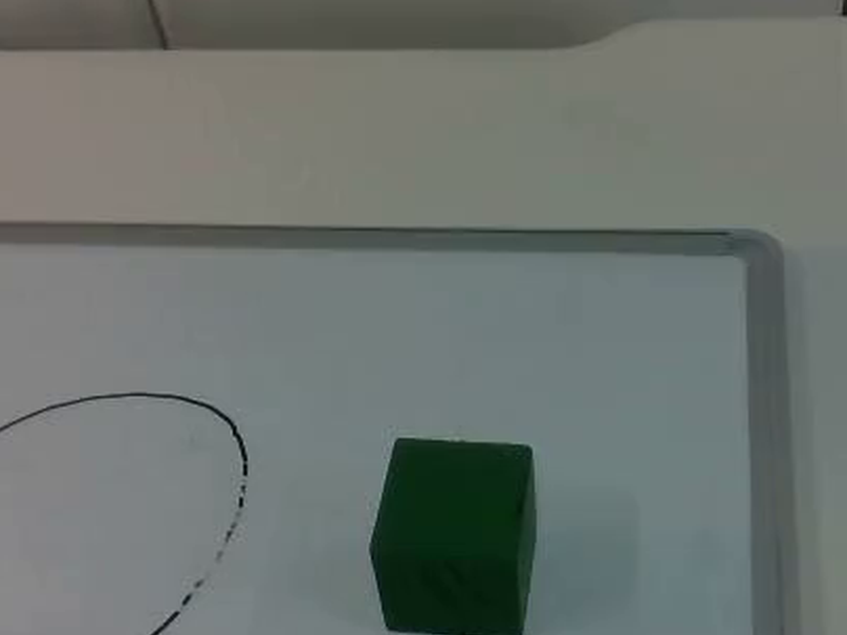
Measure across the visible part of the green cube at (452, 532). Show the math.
Actual span ≈ 6.6 cm
Edges: (446, 633), (459, 443)
Apparent span = √((459 - 446)² + (633 - 443)²) = 190 px
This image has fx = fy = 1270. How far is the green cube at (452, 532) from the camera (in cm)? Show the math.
Distance from the camera = focal length × actual span / apparent span = 1270 × 6.6 / 190 = 44.1 cm
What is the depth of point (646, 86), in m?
0.671
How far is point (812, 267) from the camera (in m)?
0.570
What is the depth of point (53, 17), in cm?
75.4
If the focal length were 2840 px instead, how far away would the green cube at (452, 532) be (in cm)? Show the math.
Distance from the camera = focal length × actual span / apparent span = 2840 × 6.6 / 190 = 98.7 cm
